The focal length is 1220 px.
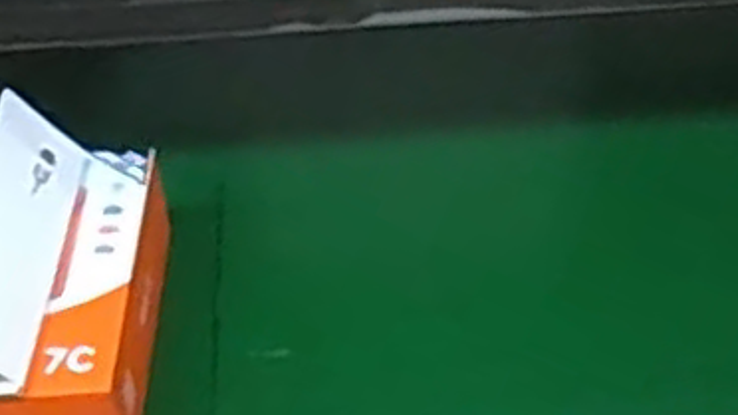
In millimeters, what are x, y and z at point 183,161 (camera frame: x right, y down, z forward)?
(-110, -27, 745)

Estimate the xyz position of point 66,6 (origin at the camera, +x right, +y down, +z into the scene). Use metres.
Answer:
(-0.221, -0.146, 0.936)

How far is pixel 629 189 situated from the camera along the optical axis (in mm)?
685

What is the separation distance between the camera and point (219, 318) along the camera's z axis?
0.63 meters

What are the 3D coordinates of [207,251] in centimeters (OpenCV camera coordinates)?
(-8.7, 2.4, 67.5)

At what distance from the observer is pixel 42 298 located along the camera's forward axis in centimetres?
56.5

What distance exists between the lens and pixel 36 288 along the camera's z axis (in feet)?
1.86

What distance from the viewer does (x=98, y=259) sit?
0.59 metres

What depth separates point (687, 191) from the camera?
26.18 inches

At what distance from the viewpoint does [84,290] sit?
57.6cm

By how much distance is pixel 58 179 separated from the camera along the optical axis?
0.61 metres

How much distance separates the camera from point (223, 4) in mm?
934
